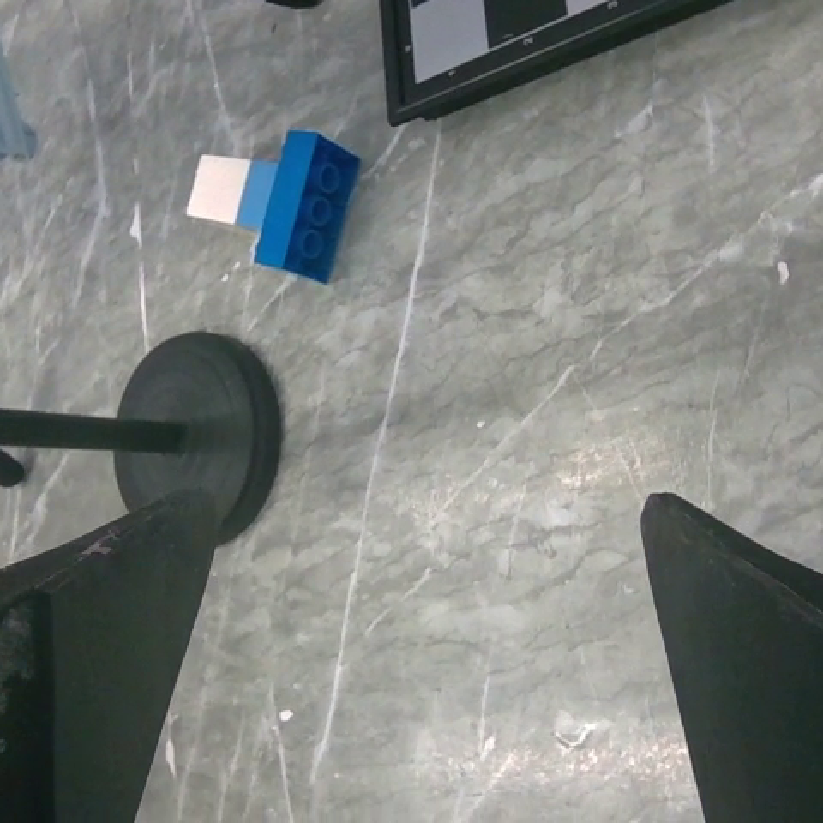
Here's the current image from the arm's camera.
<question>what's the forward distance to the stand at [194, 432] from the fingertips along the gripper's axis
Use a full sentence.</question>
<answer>The remaining forward travel before the fingers are even with the stand at [194, 432] is 152mm.</answer>
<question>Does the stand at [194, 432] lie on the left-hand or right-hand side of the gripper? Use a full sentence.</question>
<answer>To bring the tool in line with the stand at [194, 432], nudge it left.</answer>
